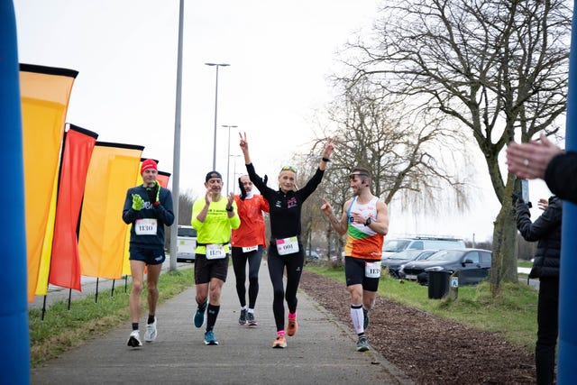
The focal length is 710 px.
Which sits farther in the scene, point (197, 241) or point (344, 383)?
point (197, 241)

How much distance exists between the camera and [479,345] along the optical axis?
9.16 metres

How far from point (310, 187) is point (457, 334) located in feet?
11.0

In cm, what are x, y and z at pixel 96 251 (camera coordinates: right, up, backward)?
(-378, -115, -1392)

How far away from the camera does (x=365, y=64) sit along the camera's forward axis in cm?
1798

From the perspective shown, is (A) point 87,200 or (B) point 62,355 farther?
(A) point 87,200

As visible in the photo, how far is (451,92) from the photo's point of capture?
1669 centimetres

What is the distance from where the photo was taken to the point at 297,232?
879cm

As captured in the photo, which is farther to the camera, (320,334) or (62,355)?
(320,334)

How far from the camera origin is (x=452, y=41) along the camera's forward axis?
50.0 ft

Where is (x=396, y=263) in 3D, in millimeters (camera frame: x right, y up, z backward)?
(4621, -3055, -30438)

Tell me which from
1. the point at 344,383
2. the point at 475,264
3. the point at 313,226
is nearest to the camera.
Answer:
the point at 344,383

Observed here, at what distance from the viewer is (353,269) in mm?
8727

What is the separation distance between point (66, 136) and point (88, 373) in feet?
18.3

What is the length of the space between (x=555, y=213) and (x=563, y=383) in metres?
2.42

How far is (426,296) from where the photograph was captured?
18891 mm

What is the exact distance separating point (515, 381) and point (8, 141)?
5.06 metres

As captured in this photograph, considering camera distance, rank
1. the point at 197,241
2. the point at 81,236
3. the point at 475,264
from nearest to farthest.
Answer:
1. the point at 197,241
2. the point at 81,236
3. the point at 475,264

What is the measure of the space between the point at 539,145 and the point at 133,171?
12.8m

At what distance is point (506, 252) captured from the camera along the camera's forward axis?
20750mm

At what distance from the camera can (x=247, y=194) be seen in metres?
11.0

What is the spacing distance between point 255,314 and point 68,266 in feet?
12.6

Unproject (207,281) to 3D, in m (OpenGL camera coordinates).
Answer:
(-1.06, -1.17, -9.30)
